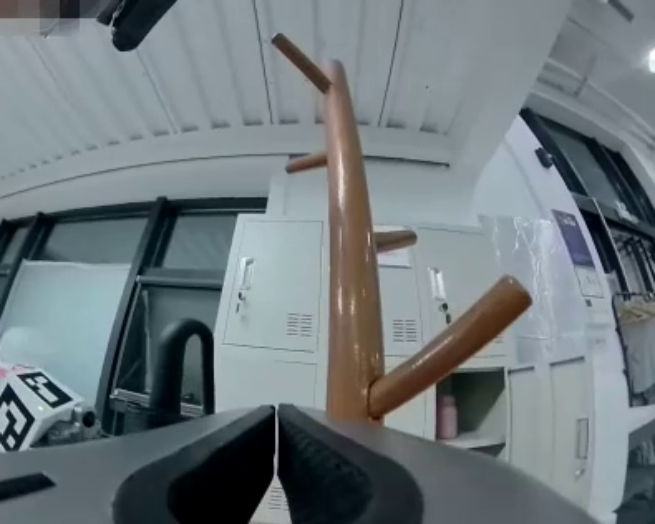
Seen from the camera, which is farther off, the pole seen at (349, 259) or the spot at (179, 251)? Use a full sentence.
Of the pair the pole seen at (349, 259) and the spot at (179, 251), the one farther out is the spot at (179, 251).
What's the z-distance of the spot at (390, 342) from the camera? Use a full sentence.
From where the picture was taken, the spot at (390, 342) is about 66.8 centimetres away.
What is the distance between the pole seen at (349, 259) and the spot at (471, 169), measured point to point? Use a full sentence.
Between the pole seen at (349, 259) and the spot at (471, 169), the distance is 192.9 centimetres.
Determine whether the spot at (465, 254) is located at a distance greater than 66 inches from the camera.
no
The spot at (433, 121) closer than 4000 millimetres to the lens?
yes
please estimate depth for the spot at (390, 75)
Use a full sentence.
The distance from the camera to the spot at (390, 75) is 135.7 centimetres.
